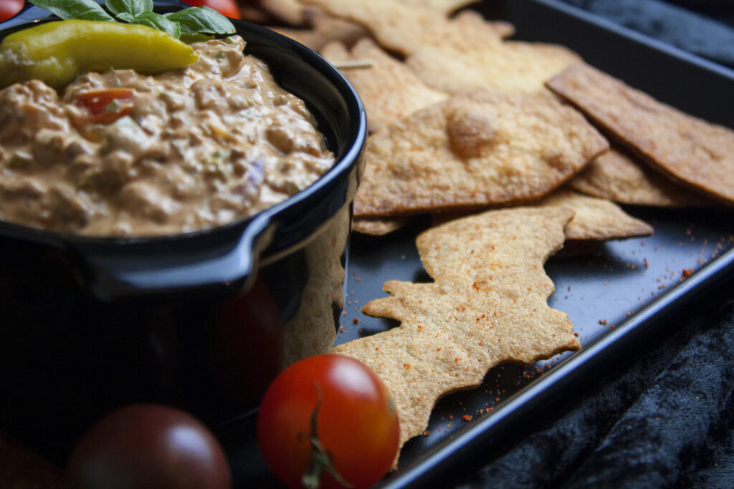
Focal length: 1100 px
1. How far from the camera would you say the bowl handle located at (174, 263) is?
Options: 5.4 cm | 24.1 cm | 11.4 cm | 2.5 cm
24.1 cm
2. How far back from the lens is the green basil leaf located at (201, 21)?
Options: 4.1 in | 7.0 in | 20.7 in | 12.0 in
12.0 in
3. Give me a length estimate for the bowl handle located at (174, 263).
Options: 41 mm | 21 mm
41 mm
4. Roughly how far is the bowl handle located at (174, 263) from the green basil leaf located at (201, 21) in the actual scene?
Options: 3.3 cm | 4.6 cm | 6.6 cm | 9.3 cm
9.3 cm
